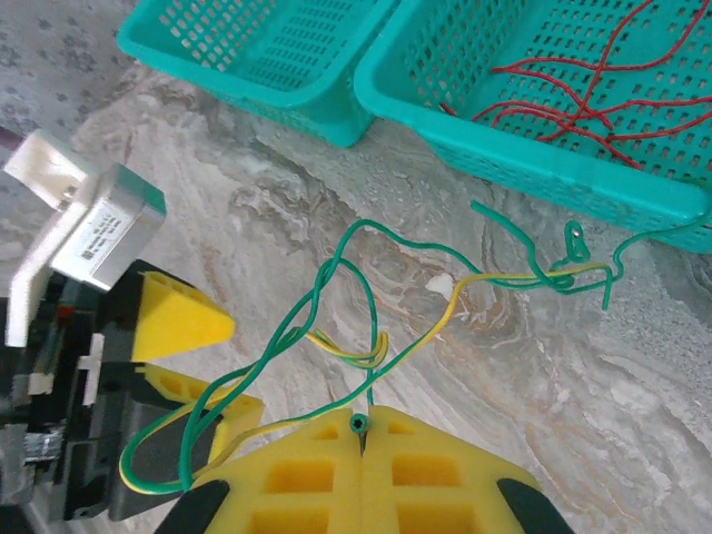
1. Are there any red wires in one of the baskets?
Yes, there are red wires.
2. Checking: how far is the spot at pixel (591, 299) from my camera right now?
0.276 metres, roughly.
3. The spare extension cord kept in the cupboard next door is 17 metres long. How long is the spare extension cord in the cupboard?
17 metres
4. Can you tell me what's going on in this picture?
Yellow gripper jaws are near a tangle of green and yellow wires on a marbled surface, with teal plastic baskets and another robotic gripper nearby.
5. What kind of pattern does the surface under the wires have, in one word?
Marbled
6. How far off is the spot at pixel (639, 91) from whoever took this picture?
Close to 0.315 metres.
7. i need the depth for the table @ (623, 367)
Roughly 0.256 metres from the viewpoint.
